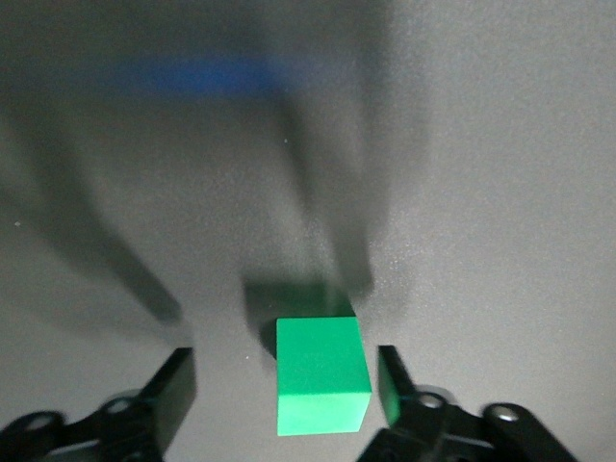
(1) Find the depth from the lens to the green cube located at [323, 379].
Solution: Maybe 14.1 cm.
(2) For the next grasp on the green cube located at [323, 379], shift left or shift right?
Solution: Right, that's it.
